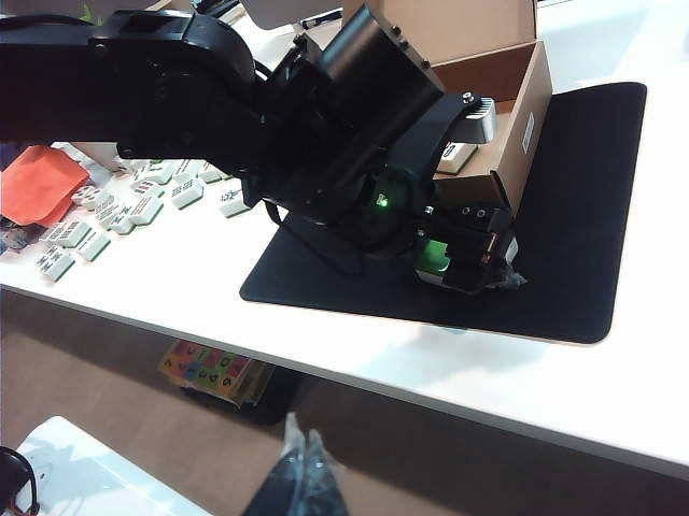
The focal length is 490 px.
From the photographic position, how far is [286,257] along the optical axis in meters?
0.54

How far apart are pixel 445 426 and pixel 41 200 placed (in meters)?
0.96

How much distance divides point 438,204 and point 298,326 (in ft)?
0.66

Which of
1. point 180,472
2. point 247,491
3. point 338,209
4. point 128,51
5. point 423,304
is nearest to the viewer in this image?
point 128,51

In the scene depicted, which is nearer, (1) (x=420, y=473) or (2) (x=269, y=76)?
(2) (x=269, y=76)

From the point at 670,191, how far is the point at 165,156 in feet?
1.17

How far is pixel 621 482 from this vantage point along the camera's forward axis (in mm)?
910

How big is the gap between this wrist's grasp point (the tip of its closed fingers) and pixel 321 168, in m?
0.18

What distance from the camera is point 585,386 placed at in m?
0.31

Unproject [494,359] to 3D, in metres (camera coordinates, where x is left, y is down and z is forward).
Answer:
(-0.103, 0.074, 0.350)

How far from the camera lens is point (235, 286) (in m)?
0.55

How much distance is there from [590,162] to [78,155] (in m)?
1.14

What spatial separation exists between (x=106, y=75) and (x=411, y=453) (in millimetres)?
1085

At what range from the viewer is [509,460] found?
102.4 centimetres

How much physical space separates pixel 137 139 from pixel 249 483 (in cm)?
120.8

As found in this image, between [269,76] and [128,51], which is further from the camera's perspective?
[269,76]

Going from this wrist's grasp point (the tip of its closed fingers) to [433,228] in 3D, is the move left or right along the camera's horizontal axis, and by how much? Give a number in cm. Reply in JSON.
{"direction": "right", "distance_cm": 6.3}

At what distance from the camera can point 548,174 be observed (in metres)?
0.44

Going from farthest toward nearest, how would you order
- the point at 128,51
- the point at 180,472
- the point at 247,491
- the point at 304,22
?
the point at 180,472, the point at 247,491, the point at 304,22, the point at 128,51

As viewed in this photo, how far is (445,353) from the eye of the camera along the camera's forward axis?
0.37m

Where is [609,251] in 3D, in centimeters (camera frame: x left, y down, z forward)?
(-19.0, -0.4, 36.1)

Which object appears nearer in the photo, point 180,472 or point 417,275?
point 417,275

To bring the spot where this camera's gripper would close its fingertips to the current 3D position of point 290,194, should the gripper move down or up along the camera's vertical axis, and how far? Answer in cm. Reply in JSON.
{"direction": "up", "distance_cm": 7.2}

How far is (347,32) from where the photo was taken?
0.23 metres

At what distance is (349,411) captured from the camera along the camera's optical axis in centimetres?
127.9

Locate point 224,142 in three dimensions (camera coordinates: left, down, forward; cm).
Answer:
(6.2, -5.6, 24.1)

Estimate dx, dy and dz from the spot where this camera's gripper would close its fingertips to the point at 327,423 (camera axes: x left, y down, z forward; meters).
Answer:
(0.051, 0.400, 1.191)
